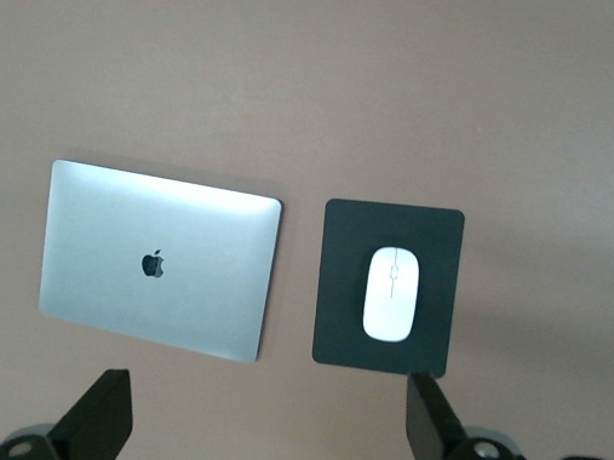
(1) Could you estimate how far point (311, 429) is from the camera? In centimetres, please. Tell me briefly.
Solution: Point (311, 429) has a depth from the camera of 60.4 cm.
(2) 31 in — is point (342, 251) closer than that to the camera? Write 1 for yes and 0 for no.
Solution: 1
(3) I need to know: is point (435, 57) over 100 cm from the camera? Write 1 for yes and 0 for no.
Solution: 0
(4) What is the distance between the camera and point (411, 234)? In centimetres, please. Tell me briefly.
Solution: Point (411, 234) has a depth from the camera of 56.1 cm.
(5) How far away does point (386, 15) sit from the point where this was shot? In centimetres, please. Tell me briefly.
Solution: The z-distance from the camera to point (386, 15) is 53.4 cm.
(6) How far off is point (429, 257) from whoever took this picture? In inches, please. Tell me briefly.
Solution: Relative to the camera, point (429, 257) sits at a depth of 22.1 in.
